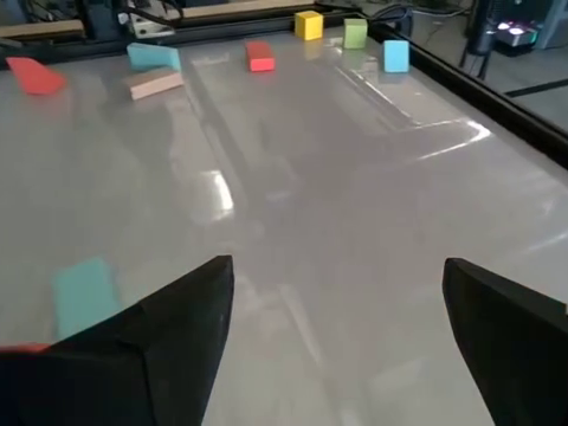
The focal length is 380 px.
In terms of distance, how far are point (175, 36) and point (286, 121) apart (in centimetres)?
25.5

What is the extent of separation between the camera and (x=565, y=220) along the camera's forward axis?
0.929 feet

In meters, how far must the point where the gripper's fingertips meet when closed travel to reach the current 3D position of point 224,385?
0.13

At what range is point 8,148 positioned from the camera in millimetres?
368

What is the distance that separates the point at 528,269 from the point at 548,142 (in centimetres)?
16.0

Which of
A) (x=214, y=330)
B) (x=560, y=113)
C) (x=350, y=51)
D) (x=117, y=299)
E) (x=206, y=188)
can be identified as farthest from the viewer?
(x=560, y=113)

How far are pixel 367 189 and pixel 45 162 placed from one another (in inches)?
11.19

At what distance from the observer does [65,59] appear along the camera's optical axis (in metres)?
0.51

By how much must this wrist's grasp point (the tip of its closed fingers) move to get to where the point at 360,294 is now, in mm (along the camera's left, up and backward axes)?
(-33, -33, -133)

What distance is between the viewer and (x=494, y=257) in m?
0.26

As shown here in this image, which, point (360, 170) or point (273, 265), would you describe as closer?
point (273, 265)

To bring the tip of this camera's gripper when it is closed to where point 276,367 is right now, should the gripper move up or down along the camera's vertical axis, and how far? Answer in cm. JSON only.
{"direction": "down", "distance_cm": 6.6}

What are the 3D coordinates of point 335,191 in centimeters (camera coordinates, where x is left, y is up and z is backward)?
(-4.2, 1.8, -31.4)

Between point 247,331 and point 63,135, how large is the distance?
0.946ft

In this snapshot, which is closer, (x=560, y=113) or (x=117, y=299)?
(x=117, y=299)

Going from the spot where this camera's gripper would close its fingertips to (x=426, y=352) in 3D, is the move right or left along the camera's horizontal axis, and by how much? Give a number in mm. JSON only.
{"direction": "right", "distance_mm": 65}

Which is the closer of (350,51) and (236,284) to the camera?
(236,284)

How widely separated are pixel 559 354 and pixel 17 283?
0.29m

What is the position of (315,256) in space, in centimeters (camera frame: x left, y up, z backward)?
(-2.2, -3.0, -26.5)

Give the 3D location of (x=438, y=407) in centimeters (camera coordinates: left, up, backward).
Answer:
(-7.8, -9.9, -19.1)

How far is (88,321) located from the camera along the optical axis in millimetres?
216

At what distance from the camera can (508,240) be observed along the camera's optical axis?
27.1 cm

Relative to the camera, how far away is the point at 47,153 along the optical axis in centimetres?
36.0

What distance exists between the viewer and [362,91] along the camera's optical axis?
0.44 metres

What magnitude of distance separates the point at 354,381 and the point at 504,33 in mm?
3225

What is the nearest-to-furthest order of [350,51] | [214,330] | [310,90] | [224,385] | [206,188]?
[214,330] < [224,385] < [206,188] < [310,90] < [350,51]

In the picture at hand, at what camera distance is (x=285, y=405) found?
195mm
